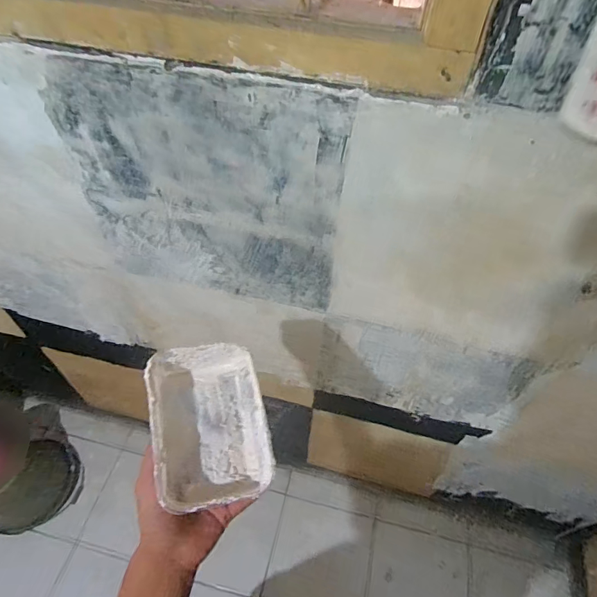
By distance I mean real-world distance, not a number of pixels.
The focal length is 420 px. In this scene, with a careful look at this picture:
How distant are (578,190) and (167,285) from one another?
668 mm

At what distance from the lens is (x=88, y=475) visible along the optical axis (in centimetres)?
141.1

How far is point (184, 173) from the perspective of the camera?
0.58 metres

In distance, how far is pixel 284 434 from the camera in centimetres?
113.9

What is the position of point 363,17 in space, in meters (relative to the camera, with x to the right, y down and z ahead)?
(0.063, -0.273, 0.410)

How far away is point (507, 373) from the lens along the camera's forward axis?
75.5 cm

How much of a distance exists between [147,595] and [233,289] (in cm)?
47.3

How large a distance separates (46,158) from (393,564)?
143.3 centimetres

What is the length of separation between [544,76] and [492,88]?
43 mm

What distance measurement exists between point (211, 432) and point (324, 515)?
1.09 metres

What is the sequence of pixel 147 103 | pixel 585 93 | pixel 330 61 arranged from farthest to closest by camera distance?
pixel 147 103 > pixel 330 61 > pixel 585 93

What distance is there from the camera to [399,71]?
42.0cm

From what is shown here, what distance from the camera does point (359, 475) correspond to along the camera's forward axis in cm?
143.4

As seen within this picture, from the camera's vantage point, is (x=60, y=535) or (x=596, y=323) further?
(x=60, y=535)

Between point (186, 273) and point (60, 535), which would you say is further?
point (60, 535)

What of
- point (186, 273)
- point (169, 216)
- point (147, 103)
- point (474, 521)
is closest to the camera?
point (147, 103)

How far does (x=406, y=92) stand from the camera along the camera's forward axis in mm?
432

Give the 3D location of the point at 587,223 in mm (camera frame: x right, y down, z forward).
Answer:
(332, -86, 487)

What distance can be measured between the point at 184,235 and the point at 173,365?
26.3 centimetres

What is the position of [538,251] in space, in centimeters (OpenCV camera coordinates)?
(30.7, -6.0, 54.2)

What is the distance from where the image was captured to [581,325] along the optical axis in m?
0.62

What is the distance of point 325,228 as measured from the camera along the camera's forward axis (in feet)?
1.95

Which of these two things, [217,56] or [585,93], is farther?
[217,56]
